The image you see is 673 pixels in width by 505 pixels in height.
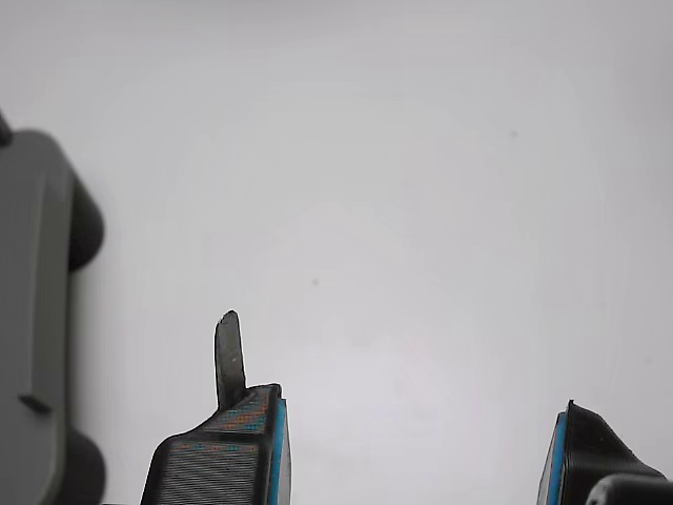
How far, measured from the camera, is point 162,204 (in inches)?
12.92

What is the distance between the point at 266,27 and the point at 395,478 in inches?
9.58

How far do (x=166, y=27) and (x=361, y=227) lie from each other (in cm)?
17.2

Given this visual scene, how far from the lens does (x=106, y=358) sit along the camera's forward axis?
0.30 meters

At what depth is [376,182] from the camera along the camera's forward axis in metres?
0.33

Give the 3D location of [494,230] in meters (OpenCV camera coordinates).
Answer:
(0.064, -0.017, 0.313)

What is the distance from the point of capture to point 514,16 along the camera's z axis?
369mm

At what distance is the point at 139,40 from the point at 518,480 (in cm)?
30.2

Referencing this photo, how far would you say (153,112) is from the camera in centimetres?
35.2

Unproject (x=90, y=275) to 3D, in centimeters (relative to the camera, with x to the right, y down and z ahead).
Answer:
(-11.8, 0.3, 31.5)

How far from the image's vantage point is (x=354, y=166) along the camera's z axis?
1.086 feet

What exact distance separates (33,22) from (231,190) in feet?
0.67

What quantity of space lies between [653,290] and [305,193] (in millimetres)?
164

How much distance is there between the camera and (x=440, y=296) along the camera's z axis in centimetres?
30.2

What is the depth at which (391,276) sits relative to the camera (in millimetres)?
307

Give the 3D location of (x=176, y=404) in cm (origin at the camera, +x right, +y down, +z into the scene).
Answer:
(-7.1, 5.6, 28.7)

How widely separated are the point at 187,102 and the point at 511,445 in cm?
22.7

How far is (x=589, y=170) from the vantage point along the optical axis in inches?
12.78
